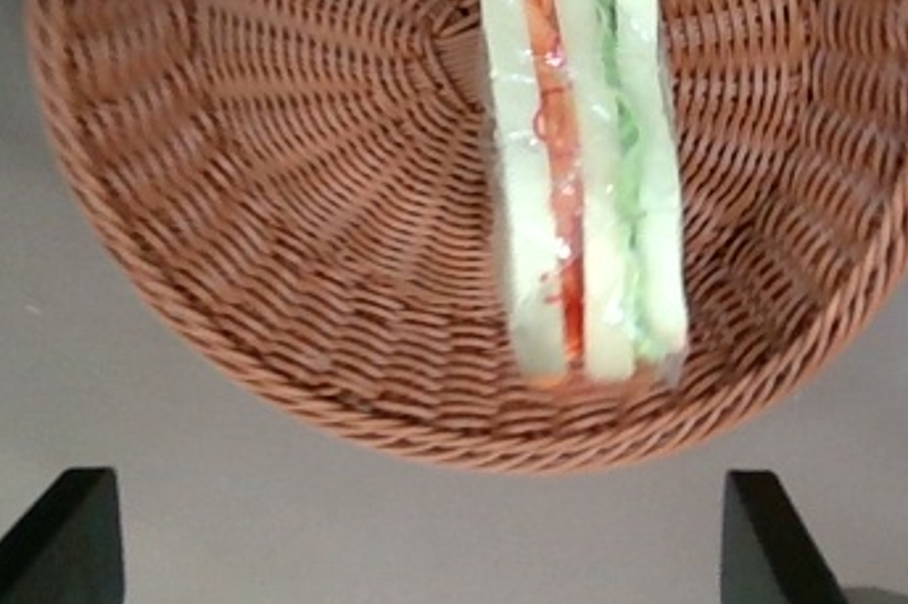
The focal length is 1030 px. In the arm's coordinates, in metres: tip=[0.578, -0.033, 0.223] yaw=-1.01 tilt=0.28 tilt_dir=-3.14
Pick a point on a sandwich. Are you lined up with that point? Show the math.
Sandwich: at (584, 127)
Where the gripper would land: (522, 183)
Gap right in the picture ~ 0.016 m
Gap up in the picture ~ 0.012 m
Picture right, in the arm's axes = (cos(yaw), sin(yaw)) = (cos(-1.01), sin(-1.01)) = (0.532, -0.847)
Picture up, in the arm's axes = (-sin(yaw), cos(yaw)) = (0.847, 0.532)
Move = gap right * picture right + gap up * picture up = 0.016 * (0.532, -0.847) + 0.012 * (0.847, 0.532) = (0.019, -0.007) m
New position = tip + move = (0.578, -0.033) + (0.019, -0.007) = (0.597, -0.040) m
Length of the move = sqrt(0.019**2 + (-0.007)**2) = 0.02025 m
Lined up (within 0.02 m)? 0.02025 >= 0.02, so no
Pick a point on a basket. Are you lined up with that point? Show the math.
Basket: at (254, 38)
Where the gripper would land: (522, 183)
Gap right in the picture ~ -0.106 m
Gap up in the picture ~ 0.010 m
Picture right, in the arm's axes = (cos(yaw), sin(yaw)) = (cos(-1.01), sin(-1.01)) = (0.532, -0.847)
Picture up, in the arm's axes = (-sin(yaw), cos(yaw)) = (0.847, 0.532)
Move = gap right * picture right + gap up * picture up = -0.106 * (0.532, -0.847) + 0.010 * (0.847, 0.532) = (-0.048, 0.095) m
New position = tip + move = (0.578, -0.033) + (-0.048, 0.095) = (0.530, 0.062) m
Length of the move = sqrt((-0.048)**2 + 0.095**2) = 0.106 m
Lined up (within 0.02 m)? 0.106 >= 0.02, so no
